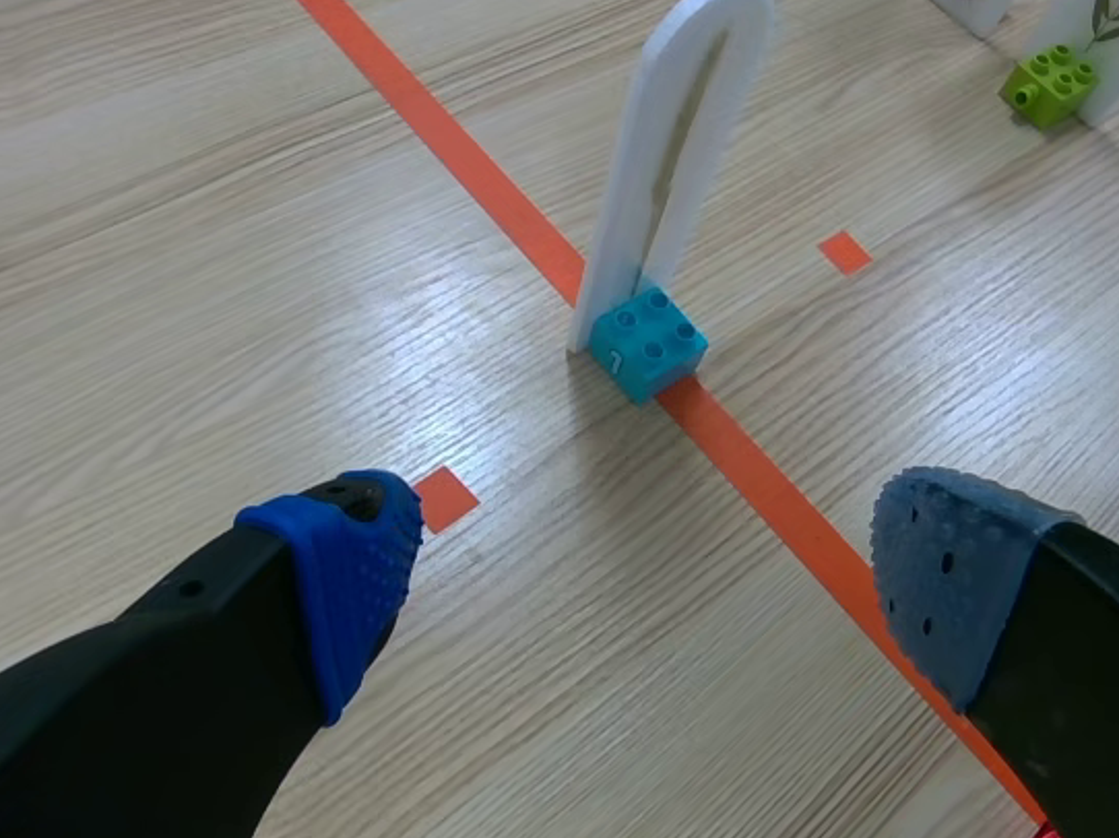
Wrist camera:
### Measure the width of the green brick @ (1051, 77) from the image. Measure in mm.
Roughly 42 mm.

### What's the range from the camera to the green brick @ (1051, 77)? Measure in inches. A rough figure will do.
Roughly 16 in.

